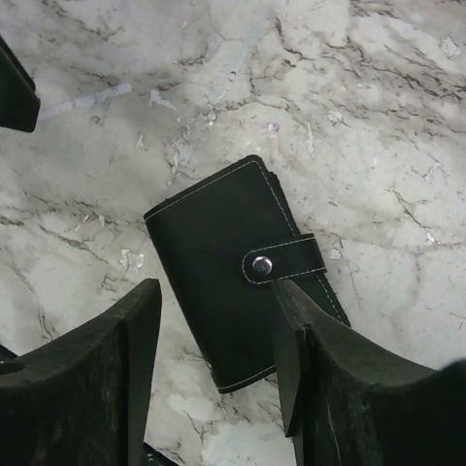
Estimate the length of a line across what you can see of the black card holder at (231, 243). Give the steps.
Real size ≈ 8.0 cm
Opposite edges: (179, 301), (315, 240)
Size in pixels = sqrt((315 - 179)^2 + (301 - 240)^2) = 149 px
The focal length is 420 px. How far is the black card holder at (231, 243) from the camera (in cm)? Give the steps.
Distance from the camera = focal length * real size / size in pixels = 420 * 8.0 / 149 = 22.6 cm
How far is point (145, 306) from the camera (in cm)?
11.5
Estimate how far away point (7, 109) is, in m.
0.145
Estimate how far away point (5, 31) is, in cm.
24.9
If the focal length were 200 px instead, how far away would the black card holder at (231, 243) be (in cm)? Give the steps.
Distance from the camera = focal length * real size / size in pixels = 200 * 8.0 / 149 = 10.7 cm
